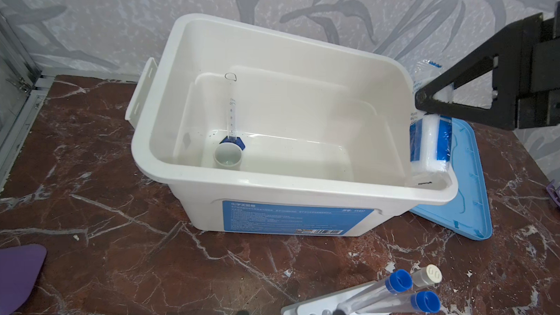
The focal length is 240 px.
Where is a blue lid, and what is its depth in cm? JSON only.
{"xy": [426, 302], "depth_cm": 20.1}
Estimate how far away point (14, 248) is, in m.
0.278
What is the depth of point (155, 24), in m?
0.413
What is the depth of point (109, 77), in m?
0.440
